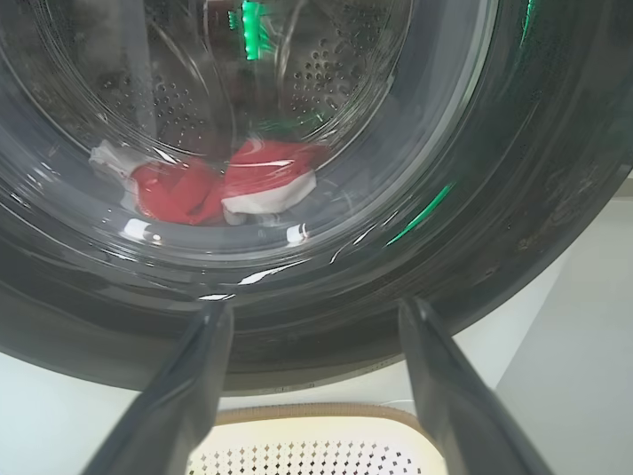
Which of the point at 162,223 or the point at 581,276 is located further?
the point at 581,276

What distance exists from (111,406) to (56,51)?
293mm

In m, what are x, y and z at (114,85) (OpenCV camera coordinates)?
(-0.148, -0.112, 0.315)

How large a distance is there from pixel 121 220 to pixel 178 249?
0.045 m

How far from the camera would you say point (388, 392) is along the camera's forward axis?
0.431 meters

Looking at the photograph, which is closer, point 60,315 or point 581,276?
point 60,315

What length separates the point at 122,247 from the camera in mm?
309

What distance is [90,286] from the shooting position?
0.943ft

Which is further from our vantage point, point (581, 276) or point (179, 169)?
point (581, 276)

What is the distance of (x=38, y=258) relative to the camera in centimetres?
27.5

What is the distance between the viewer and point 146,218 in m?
0.316

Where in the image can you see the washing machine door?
(528, 200)

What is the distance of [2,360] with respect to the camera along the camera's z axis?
0.332 metres

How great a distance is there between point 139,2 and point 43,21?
64mm

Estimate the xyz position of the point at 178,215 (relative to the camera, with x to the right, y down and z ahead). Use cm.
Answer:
(-10.3, -1.6, 32.4)

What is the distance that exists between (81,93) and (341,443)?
15.33 inches

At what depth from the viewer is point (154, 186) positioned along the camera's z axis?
331mm

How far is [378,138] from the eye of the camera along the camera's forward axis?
1.062 ft
